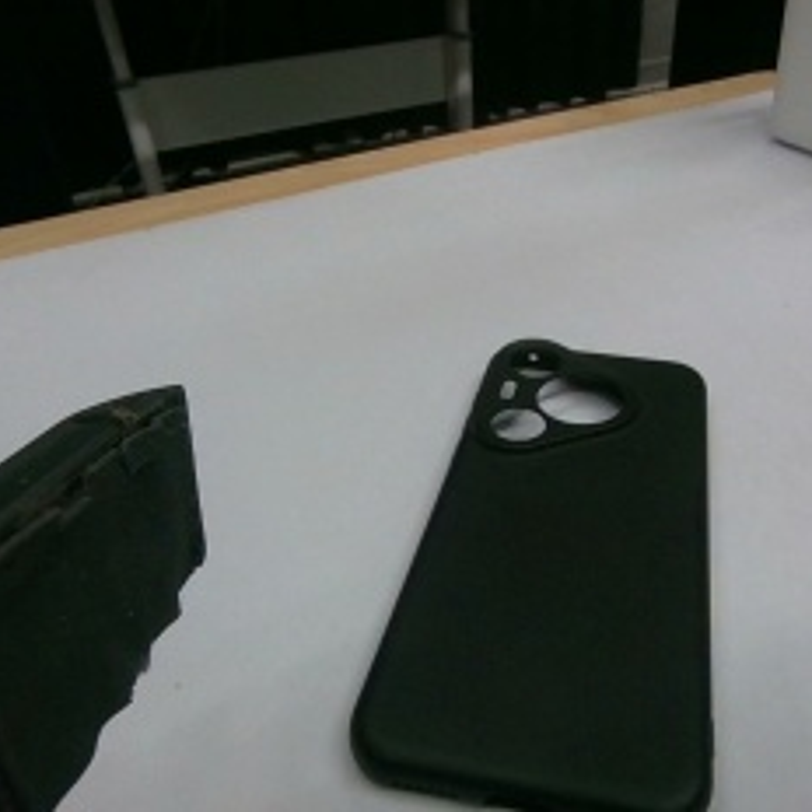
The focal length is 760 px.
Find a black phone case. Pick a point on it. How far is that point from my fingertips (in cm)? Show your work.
Where the fingertips would meet: pixel (565, 443), depth ≈ 11.4 cm
Black phone case: pixel (554, 568), depth ≈ 19.8 cm
Forward = object depth - fingertip depth = 19.8 - 11.4 = 8.4 cm
Right of the fingertips ≈ 0.4 cm
Down from the fingertips ≈ 3.8 cm
Total distance = √(forward² + right² + down²) = √(8.4² + 0.4² + 3.8²) = 9.2 cm
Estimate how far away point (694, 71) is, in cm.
154.0
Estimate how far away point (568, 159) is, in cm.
47.3
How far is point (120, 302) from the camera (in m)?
0.332
